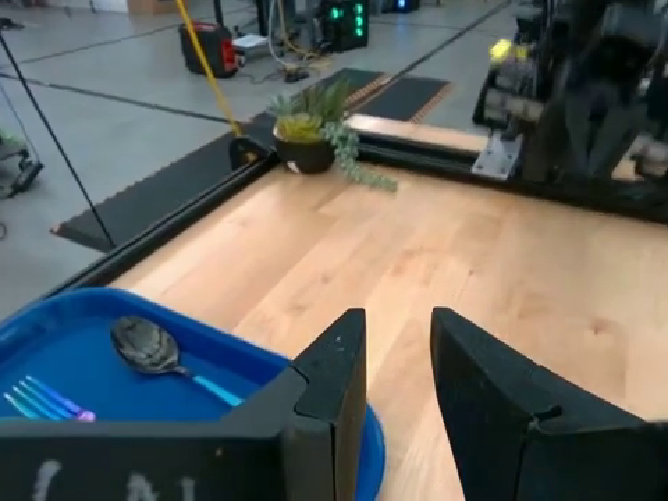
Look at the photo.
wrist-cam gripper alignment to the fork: left: 253 mm; down: 168 mm
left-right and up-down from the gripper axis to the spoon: left: 189 mm; down: 145 mm
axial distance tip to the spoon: 231 mm
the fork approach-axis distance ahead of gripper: 183 mm
